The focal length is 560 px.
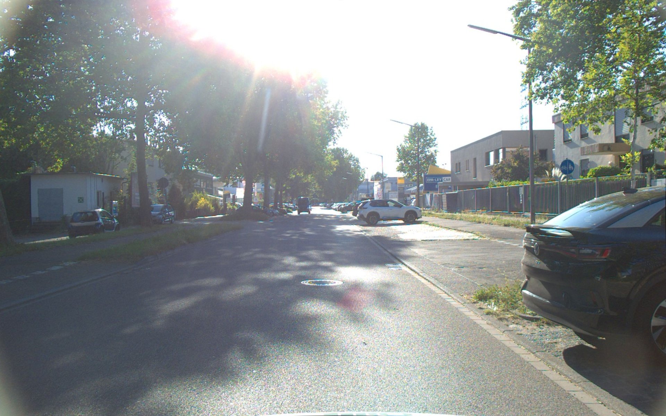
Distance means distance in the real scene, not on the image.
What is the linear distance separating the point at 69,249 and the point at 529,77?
1903 centimetres

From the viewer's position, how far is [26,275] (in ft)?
42.8

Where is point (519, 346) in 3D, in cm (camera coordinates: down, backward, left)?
(151, -628, -203)

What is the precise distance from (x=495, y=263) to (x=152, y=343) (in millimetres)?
9686

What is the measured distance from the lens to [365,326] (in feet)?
23.6

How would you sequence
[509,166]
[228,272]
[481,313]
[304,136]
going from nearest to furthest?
[481,313]
[228,272]
[509,166]
[304,136]

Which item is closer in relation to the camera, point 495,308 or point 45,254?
point 495,308

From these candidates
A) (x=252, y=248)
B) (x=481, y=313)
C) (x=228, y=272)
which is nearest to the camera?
(x=481, y=313)

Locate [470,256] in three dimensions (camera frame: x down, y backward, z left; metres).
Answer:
(1.41, -15.91, -3.75)

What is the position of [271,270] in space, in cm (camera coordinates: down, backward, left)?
(151, -1348, 161)

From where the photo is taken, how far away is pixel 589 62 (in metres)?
8.72

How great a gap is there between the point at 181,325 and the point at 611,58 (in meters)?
7.42

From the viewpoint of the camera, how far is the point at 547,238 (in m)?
5.77

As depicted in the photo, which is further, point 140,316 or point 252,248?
point 252,248

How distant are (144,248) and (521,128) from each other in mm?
45818

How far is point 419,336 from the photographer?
673 centimetres

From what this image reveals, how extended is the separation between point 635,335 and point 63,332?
6.69 meters

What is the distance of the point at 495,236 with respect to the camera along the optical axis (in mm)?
22620

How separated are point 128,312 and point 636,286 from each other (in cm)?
695

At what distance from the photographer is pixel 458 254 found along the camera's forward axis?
1650 cm

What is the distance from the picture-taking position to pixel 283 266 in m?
14.3

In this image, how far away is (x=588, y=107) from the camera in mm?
26308

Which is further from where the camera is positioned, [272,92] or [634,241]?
[272,92]
